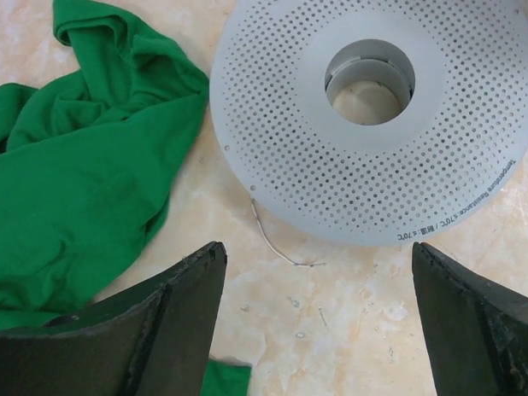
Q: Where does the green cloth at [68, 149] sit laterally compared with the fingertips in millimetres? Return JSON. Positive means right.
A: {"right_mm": -173}
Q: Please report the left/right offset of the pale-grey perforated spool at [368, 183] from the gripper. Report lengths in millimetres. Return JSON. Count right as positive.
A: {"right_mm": 30}
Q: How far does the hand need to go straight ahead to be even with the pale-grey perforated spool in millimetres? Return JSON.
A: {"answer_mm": 68}
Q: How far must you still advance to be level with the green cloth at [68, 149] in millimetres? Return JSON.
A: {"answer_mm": 111}
